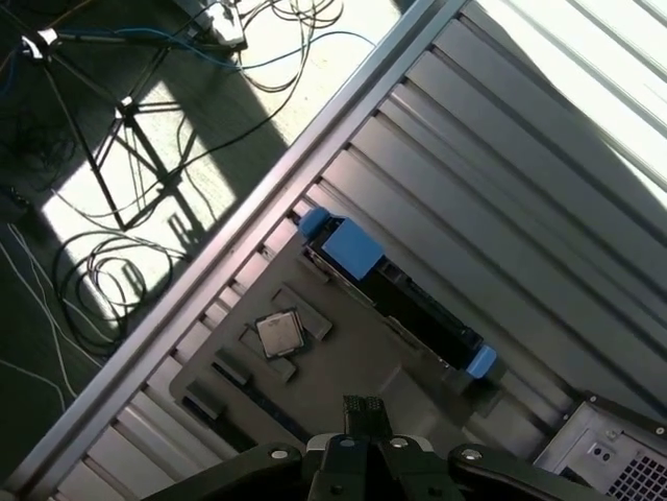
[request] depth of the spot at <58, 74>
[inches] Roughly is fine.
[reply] 47 inches
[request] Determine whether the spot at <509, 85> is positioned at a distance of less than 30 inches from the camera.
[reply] Yes
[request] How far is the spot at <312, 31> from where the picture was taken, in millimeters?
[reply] 1218 millimeters
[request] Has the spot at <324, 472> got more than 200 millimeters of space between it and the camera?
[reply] No
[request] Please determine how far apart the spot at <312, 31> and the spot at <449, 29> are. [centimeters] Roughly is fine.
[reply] 98 centimeters
